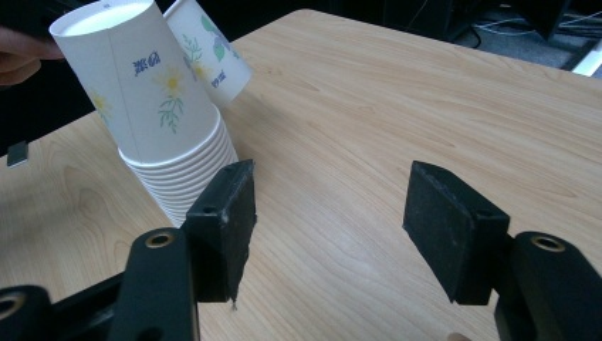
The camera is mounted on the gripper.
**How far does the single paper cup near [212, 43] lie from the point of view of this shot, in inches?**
9.8 in or so.

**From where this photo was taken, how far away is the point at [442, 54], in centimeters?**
The point at [442, 54] sits about 41.6 cm away.

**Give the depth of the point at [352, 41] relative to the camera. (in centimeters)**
About 47.4 cm from the camera.

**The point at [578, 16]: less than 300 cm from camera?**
Yes

